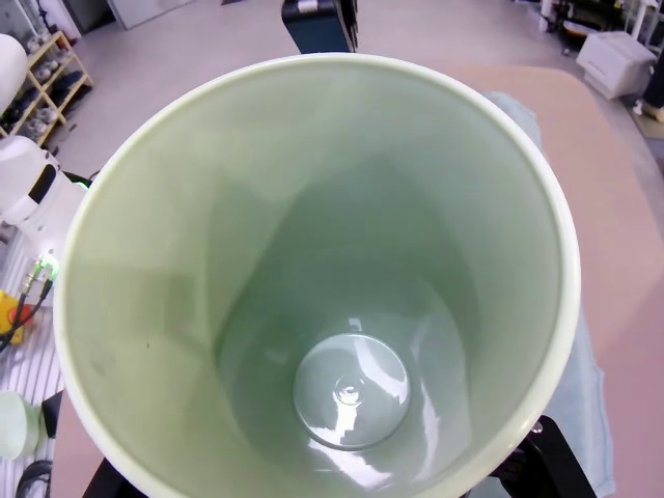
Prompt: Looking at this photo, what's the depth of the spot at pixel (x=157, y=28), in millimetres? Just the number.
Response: 2789

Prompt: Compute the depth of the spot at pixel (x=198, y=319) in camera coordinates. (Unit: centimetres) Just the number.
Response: 12.0

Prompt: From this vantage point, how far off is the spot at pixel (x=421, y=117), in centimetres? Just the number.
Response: 9.7

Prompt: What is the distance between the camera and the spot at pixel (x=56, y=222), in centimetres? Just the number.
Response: 43.5

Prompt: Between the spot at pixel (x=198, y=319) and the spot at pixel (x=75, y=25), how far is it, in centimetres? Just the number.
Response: 509.8

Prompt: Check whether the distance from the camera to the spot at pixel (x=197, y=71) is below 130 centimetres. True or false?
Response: False.

